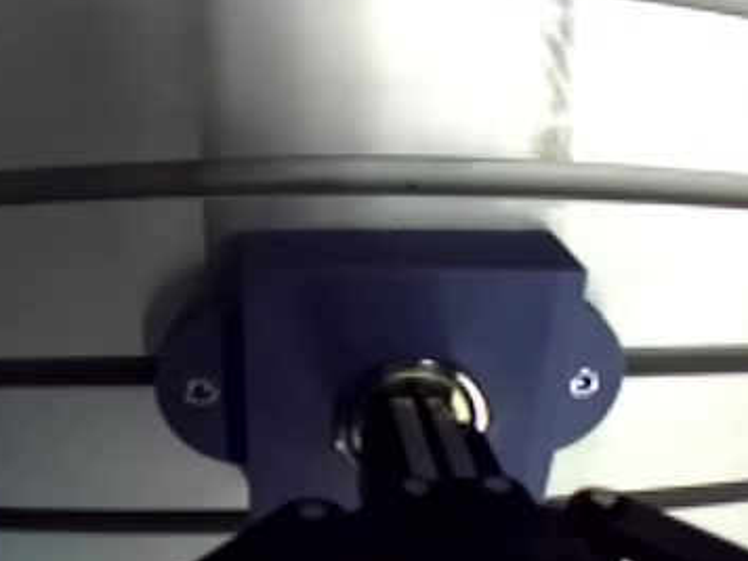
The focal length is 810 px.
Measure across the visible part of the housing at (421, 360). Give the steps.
Real span ≈ 11.7 cm
Opposite edges: (154, 382), (619, 344)
Span in the image = √((619 − 154)² + (382 − 344)²) = 467 px
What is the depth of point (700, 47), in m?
0.163
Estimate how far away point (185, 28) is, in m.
0.163
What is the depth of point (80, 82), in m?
0.168
